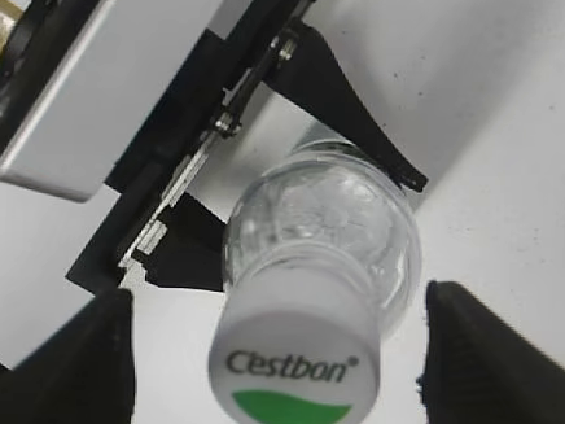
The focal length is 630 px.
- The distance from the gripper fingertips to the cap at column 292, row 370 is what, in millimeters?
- 10 mm
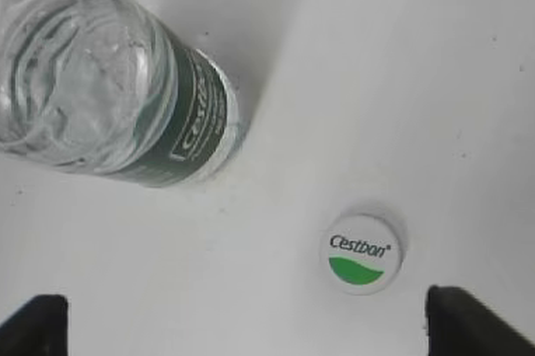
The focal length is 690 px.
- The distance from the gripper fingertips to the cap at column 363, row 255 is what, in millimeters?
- 152 mm
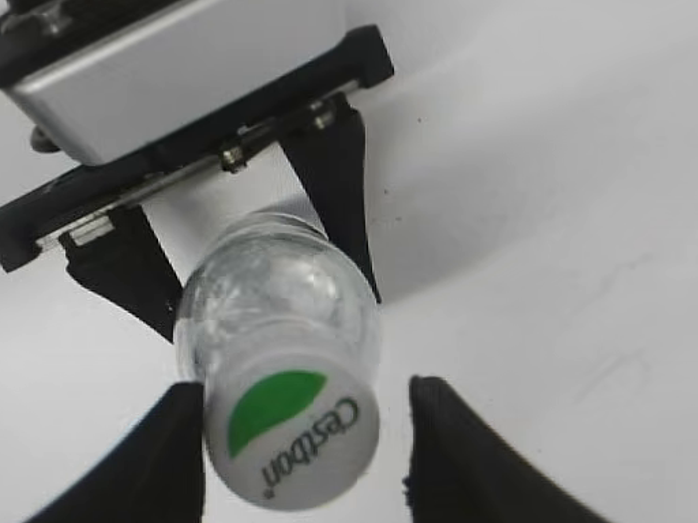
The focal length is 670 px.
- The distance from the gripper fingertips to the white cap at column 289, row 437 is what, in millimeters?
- 7 mm
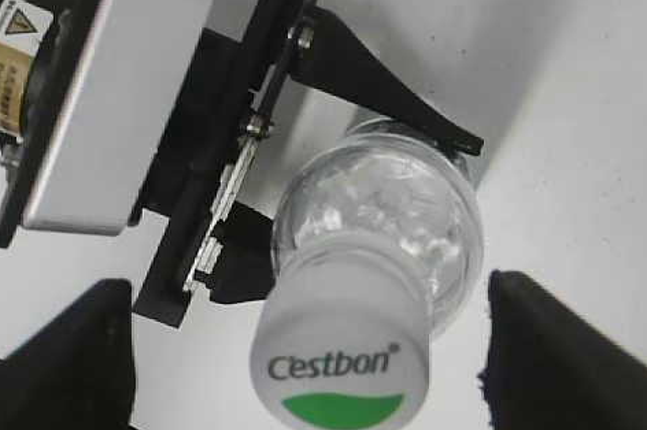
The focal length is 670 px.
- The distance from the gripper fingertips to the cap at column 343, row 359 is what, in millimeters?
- 10 mm
